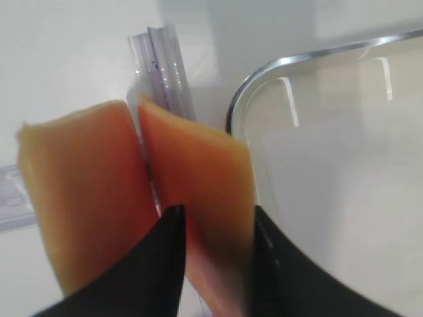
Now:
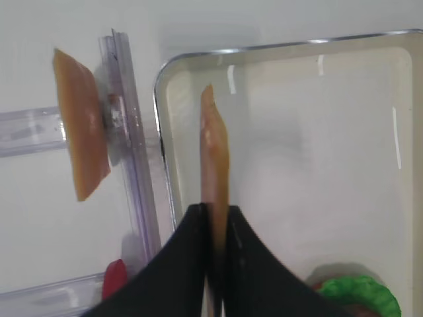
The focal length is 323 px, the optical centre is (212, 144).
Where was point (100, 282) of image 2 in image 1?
out of view
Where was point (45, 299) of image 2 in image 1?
out of view
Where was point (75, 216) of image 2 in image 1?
hidden
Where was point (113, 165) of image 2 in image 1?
hidden
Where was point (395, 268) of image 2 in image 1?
out of view
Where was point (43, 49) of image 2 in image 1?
[46, 64]
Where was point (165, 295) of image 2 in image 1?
on the gripper
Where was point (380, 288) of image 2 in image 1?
out of view
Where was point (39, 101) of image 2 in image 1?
hidden
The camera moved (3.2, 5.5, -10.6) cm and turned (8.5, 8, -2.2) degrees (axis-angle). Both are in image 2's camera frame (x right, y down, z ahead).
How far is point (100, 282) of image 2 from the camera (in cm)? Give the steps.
In image 1: out of view, so can't triangulate
Depth by eye ≈ 28.6 cm
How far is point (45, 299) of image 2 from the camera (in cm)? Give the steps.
In image 1: out of view, so can't triangulate
Depth by eye ≈ 28.0 cm
